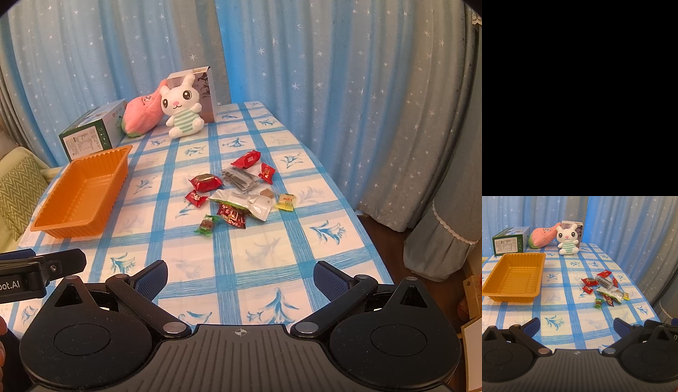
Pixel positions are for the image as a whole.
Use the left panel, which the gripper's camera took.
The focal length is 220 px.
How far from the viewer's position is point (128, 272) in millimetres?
332

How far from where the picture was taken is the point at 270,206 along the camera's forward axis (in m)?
0.40

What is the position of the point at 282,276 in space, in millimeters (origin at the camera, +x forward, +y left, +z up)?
(308, -61, -96)

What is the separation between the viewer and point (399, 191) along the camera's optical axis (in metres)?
1.06

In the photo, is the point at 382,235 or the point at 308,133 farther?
the point at 382,235

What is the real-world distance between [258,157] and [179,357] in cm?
48.2

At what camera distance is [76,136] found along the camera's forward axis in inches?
23.55

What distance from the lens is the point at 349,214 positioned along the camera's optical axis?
37.5cm

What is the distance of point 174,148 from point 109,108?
371 millimetres

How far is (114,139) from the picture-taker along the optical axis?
2.193 ft

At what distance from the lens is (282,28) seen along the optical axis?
24.70 inches

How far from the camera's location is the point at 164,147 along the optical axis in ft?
2.05

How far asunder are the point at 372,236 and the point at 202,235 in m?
1.24

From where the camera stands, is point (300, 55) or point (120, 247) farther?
point (300, 55)

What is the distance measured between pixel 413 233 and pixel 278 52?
47.26 inches

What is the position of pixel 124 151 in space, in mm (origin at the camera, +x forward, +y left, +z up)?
(518, 300, 148)

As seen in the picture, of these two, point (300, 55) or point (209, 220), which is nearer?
point (209, 220)
